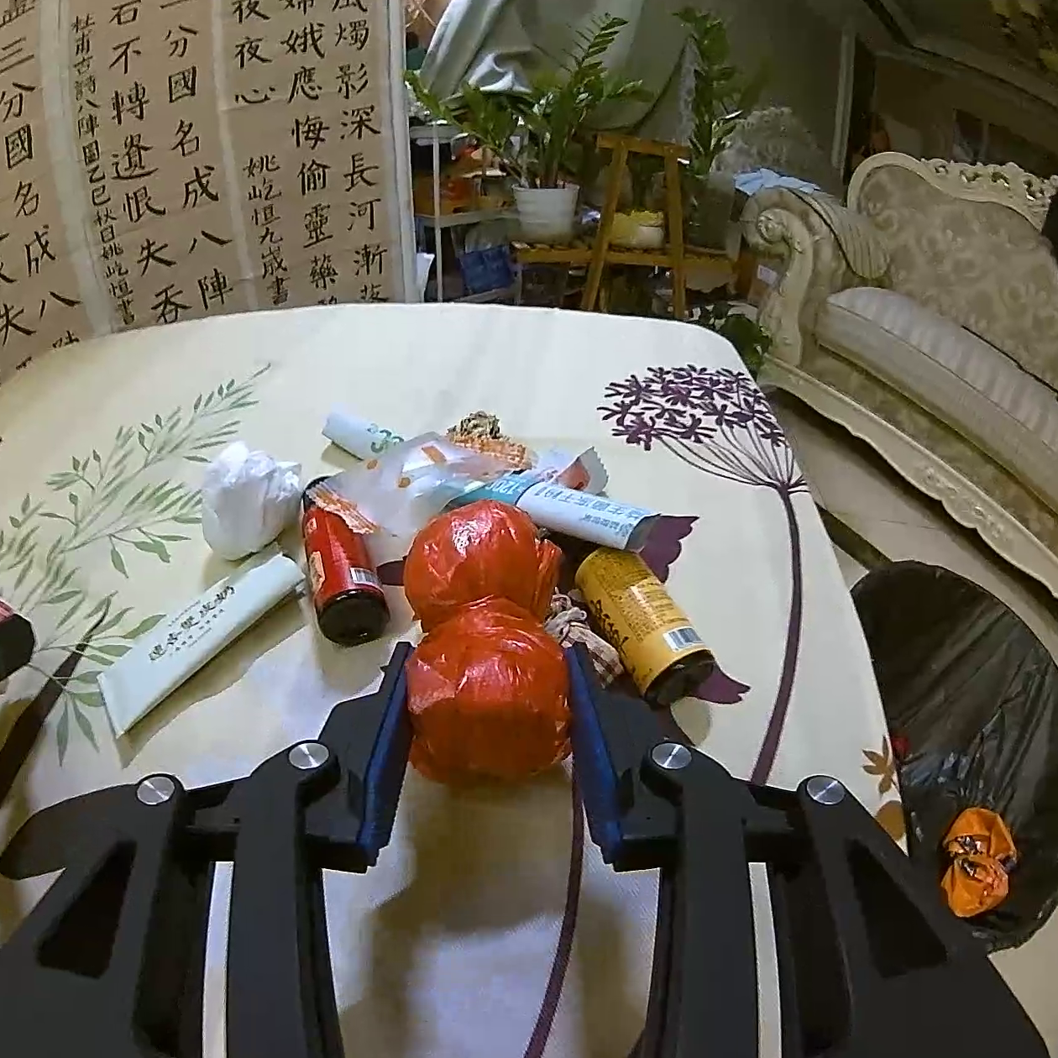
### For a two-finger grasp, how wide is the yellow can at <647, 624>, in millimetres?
Around 22 millimetres across.

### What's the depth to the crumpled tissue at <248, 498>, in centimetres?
Approximately 17.5 centimetres.

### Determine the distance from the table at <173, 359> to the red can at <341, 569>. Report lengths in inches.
~12.9 inches

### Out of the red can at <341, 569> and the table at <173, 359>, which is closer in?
The red can is closer to the camera.

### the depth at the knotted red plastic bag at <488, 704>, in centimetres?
It's roughly 10.3 centimetres from the lens.

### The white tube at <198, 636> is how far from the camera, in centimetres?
The camera is 15.2 centimetres from the white tube at <198, 636>.

